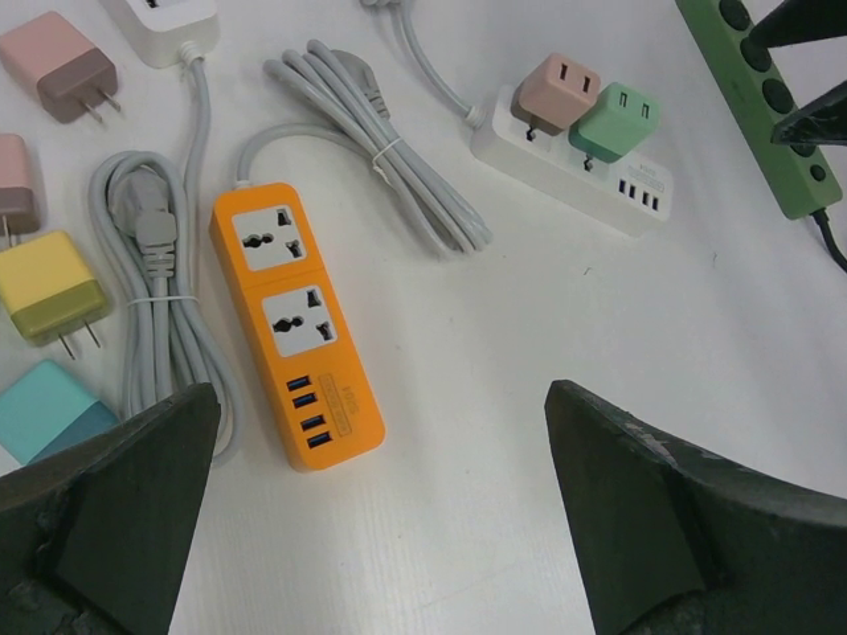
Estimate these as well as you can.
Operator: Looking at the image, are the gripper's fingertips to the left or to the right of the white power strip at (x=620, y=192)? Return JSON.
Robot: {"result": "left"}
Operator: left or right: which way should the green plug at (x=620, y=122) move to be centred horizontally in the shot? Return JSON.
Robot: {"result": "left"}
